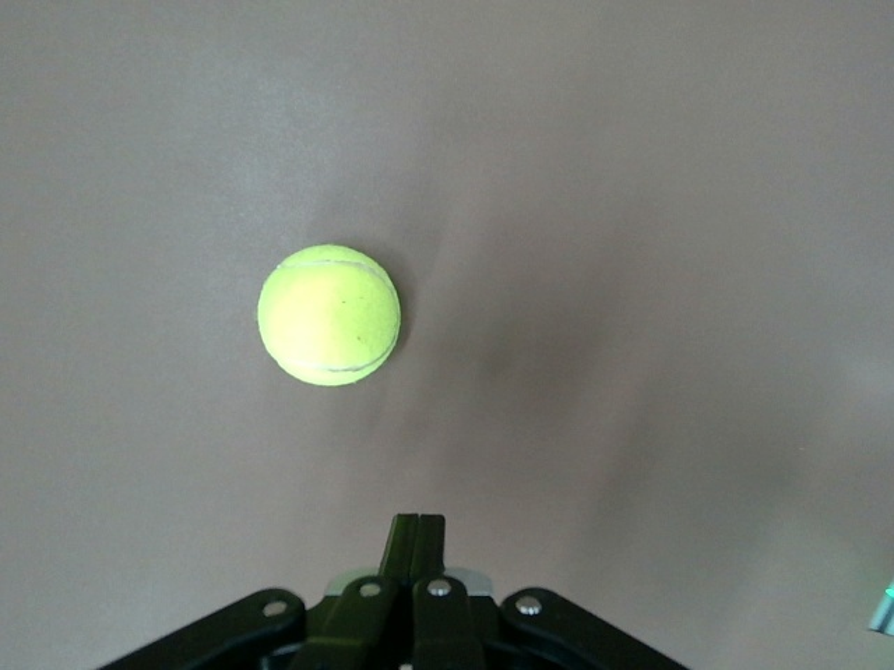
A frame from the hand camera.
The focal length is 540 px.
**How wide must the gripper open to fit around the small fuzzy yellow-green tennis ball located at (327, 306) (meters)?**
0.066 m

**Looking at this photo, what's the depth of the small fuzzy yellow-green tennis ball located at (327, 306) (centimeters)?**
24.3 cm

